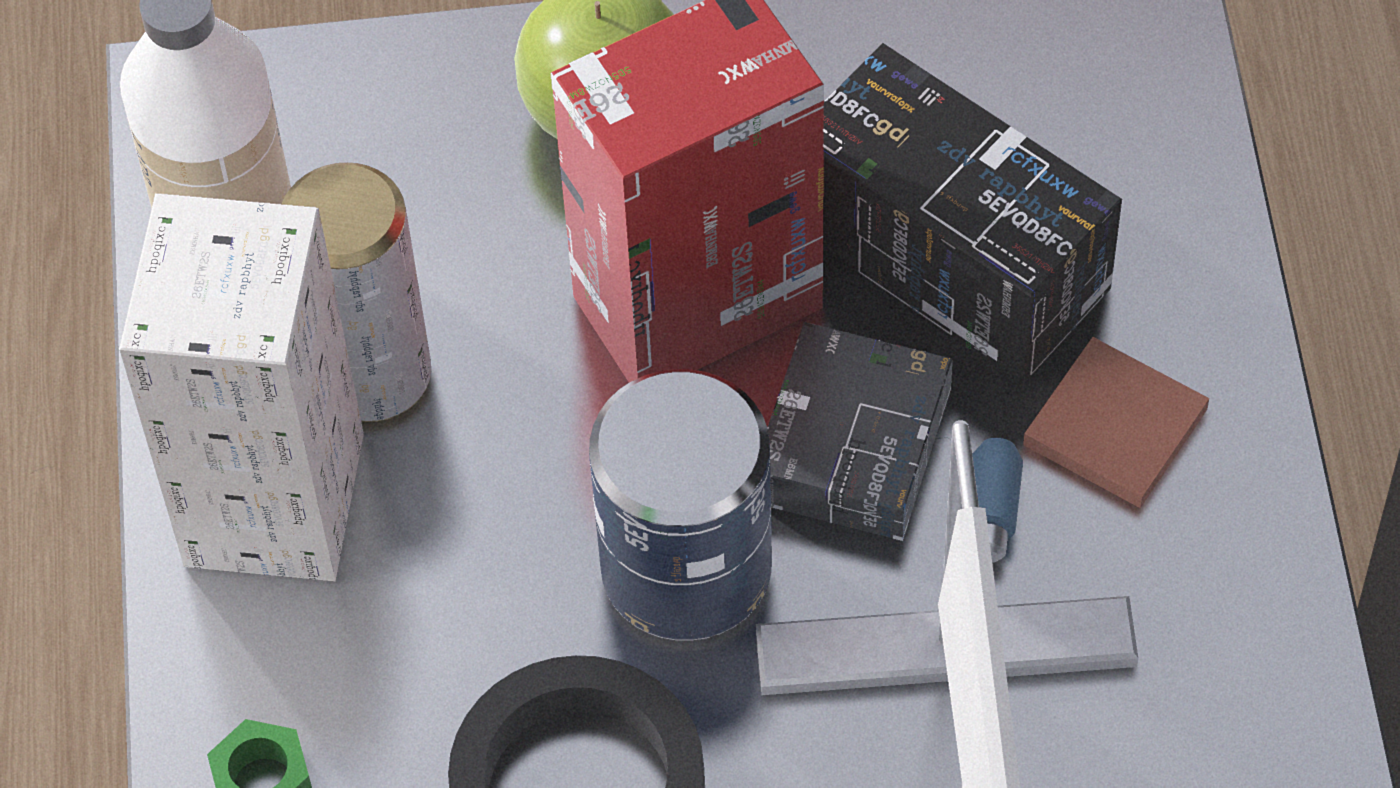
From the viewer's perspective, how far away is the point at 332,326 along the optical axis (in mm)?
1590

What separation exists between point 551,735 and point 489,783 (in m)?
0.034

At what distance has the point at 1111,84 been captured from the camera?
1778 mm

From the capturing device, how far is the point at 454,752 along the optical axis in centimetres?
158.4

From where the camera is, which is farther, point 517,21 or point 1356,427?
point 1356,427

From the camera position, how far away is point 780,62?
1.574 metres

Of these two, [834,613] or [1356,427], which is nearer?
[834,613]

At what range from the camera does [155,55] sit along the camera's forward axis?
1607 mm

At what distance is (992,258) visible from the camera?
164.2 centimetres

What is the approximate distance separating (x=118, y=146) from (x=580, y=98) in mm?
303

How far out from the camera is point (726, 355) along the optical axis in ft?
5.599

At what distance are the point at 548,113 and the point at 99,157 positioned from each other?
102.6 cm

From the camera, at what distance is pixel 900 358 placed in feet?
5.485

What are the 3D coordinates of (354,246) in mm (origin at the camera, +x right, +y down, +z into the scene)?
(-143, -61, 1582)

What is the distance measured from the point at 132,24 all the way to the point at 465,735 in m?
1.266

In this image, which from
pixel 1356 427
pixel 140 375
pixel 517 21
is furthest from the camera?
pixel 1356 427

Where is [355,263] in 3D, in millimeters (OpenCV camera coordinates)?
(-143, -54, 1582)
